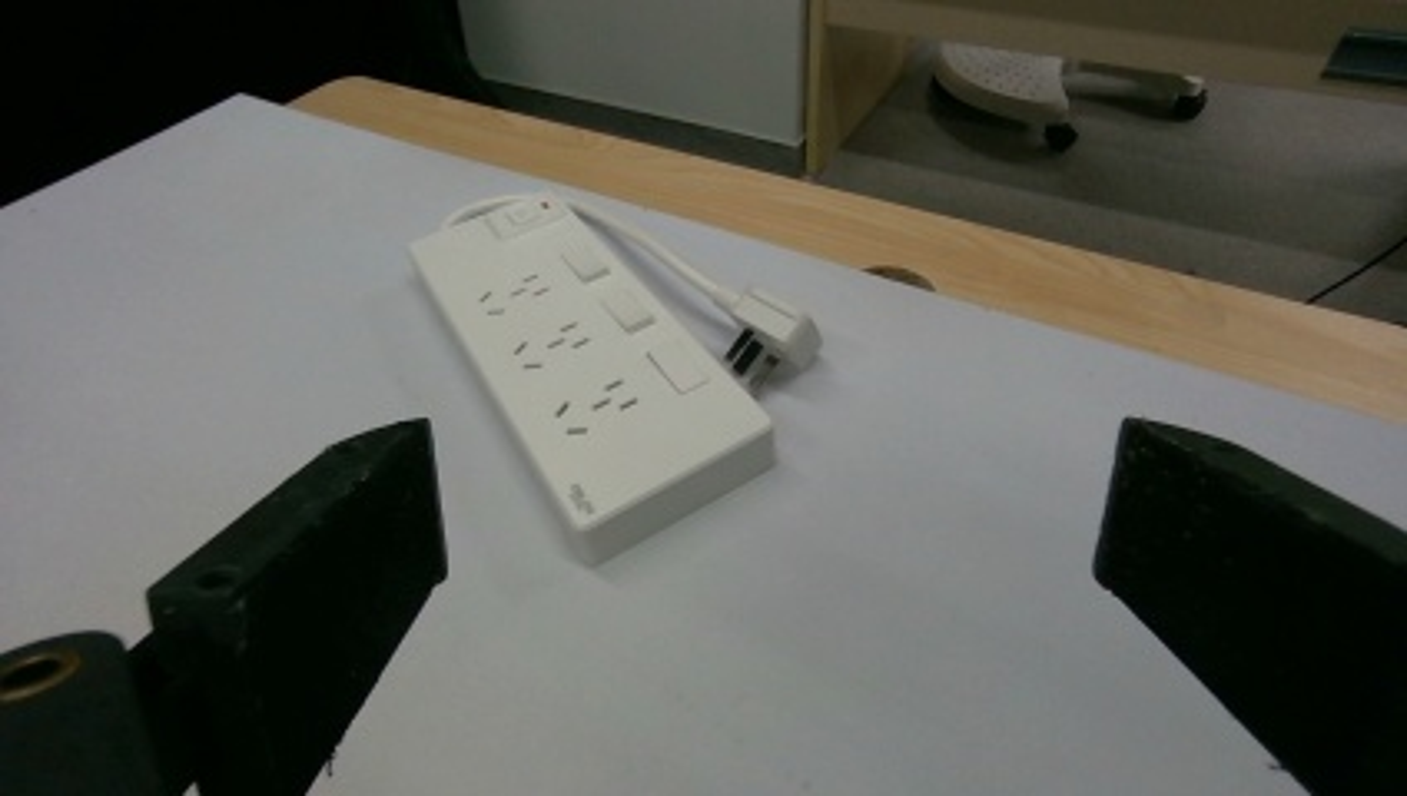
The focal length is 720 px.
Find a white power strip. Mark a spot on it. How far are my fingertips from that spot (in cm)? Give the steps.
Where the fingertips would meet: at (759, 439), depth ≈ 11.2 cm
White power strip: at (642, 429), depth ≈ 27.9 cm
Ahead = object depth - fingertip depth = 27.9 - 11.2 = 16.7 cm
Right of the fingertips ≈ -3.2 cm
Down from the fingertips ≈ 0.6 cm
Distance = √(ahead² + right² + down²) = √(16.7² + (-3.2)² + 0.6²) = 17.0 cm
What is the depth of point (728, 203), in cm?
46.5
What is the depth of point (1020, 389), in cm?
31.2
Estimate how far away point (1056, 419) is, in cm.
30.0
